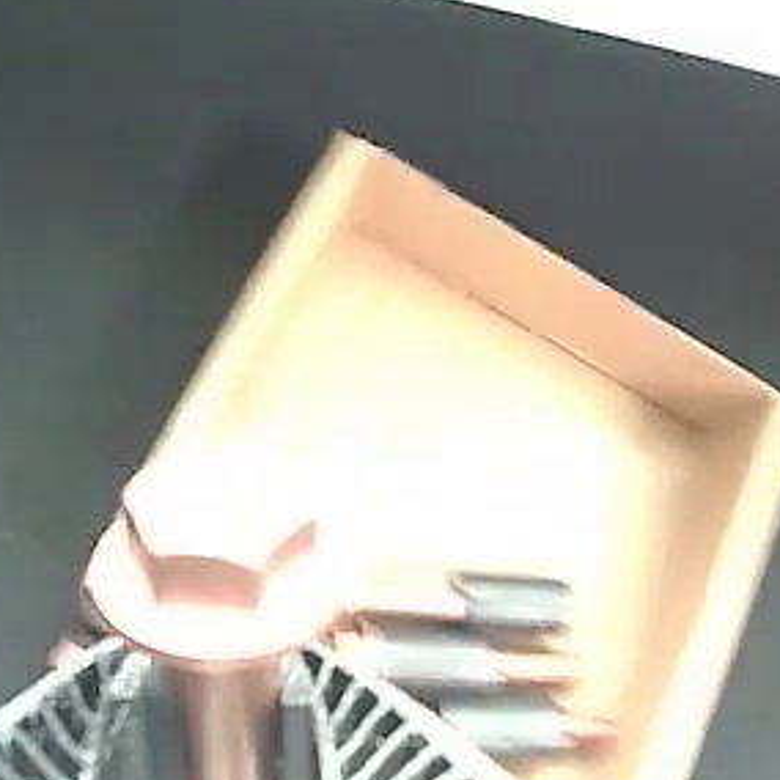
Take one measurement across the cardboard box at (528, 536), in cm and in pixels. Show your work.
Physical size ≈ 17.0 cm
Edge pixels: (212, 343), (728, 658)
Apparent size = √((728 - 212)² + (658 - 343)²) = 605 px
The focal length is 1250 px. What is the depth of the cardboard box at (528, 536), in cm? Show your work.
Distance = focal length · physical size / apparent size = 1250 · 17.0 / 605 = 35.1 cm
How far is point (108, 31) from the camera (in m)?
0.392
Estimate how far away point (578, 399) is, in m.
0.390
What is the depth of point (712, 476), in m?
0.388
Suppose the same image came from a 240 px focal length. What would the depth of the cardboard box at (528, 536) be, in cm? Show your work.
Distance = focal length · physical size / apparent size = 240 · 17.0 / 605 = 6.7 cm
